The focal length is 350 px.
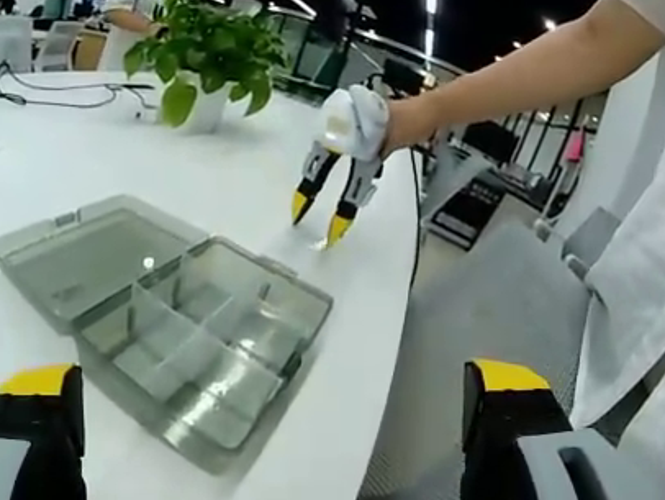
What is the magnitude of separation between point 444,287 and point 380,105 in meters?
0.21

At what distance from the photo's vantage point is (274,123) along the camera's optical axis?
1.03 m

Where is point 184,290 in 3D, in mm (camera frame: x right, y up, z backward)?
(-120, -35, -262)

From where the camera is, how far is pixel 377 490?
0.671 ft

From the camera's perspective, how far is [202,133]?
67.0cm

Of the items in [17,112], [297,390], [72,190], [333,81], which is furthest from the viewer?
[333,81]

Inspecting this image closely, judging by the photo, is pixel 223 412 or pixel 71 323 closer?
pixel 71 323

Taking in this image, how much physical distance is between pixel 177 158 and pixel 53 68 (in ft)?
8.58

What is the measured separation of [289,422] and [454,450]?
0.12 meters

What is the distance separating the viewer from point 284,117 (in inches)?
47.16

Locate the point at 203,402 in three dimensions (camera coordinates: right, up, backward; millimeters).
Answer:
(-80, -103, -201)

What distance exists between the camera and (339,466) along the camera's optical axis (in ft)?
0.66

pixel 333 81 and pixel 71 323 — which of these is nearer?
pixel 71 323

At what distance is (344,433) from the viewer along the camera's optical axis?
227 millimetres

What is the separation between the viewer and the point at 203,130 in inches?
26.33

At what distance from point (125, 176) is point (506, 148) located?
11.305ft

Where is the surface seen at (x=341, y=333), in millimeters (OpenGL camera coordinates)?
(10, -79, -321)

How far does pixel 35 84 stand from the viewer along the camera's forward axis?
0.58 m

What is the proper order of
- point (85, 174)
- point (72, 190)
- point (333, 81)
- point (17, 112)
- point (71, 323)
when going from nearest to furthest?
point (71, 323) < point (72, 190) < point (85, 174) < point (17, 112) < point (333, 81)

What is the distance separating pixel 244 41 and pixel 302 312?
55.3cm

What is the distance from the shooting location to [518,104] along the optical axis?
1.115ft

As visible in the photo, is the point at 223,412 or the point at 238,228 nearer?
the point at 223,412

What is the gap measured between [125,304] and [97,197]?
0.21 m
